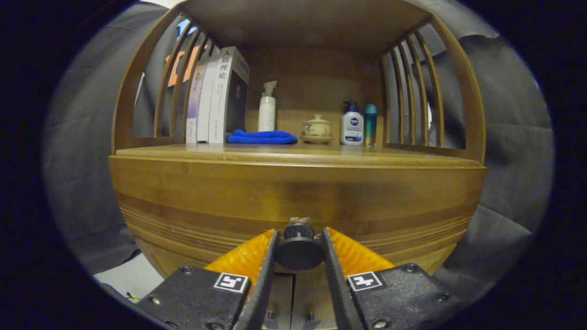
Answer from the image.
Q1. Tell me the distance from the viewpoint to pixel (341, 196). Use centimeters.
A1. About 14.3 centimeters from the camera.

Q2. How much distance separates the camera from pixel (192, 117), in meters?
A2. I'd estimate 0.330 meters.

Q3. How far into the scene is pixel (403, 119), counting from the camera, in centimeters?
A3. I'd estimate 36.3 centimeters.

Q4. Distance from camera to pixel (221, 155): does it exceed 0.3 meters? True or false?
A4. false

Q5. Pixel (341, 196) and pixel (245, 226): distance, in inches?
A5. About 3.7 inches apart.

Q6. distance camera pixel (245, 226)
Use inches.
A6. 5.9 inches.

